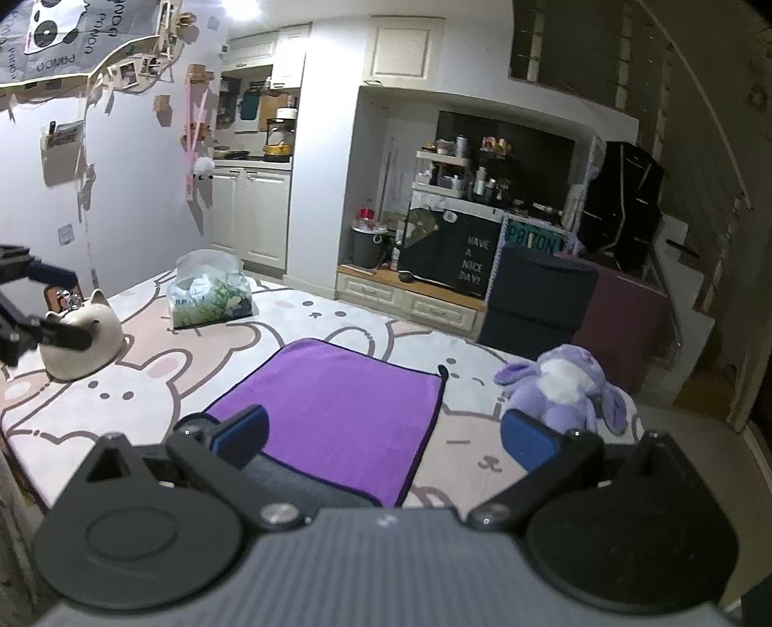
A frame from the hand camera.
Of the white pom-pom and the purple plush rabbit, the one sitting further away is the white pom-pom.
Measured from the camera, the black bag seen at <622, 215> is 1.64 m away.
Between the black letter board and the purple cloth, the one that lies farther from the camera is the black letter board.
